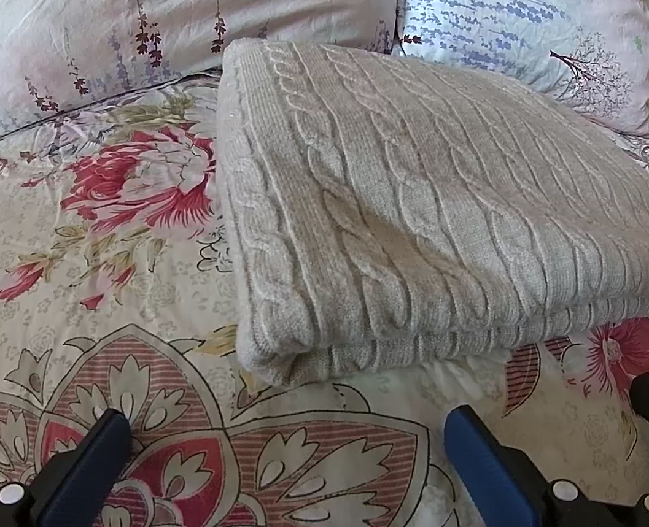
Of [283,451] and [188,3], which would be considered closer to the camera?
[283,451]

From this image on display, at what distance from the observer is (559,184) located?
0.471 feet

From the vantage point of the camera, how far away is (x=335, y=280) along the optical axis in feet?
0.34

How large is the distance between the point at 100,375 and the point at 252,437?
5.9 cm

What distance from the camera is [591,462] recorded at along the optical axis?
0.10m

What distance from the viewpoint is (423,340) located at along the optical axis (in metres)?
0.11

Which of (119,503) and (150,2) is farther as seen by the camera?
(150,2)

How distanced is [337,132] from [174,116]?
6.51 inches

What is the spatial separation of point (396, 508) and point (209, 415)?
0.06 m

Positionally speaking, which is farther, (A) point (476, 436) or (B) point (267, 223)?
(B) point (267, 223)

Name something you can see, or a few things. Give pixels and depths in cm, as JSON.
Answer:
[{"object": "floral duvet", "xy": [46, 339], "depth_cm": 11.5}]

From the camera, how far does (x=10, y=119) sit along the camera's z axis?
0.734ft

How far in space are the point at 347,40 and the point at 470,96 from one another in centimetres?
17.3

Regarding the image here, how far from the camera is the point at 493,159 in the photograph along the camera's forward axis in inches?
5.57

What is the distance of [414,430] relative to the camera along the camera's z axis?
10.7 cm

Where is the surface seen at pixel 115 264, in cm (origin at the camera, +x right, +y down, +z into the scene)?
(-8.8, -0.1, 14.2)

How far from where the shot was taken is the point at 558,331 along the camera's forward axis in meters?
0.13

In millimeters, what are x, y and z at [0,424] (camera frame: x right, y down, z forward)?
(-116, 54, 88)
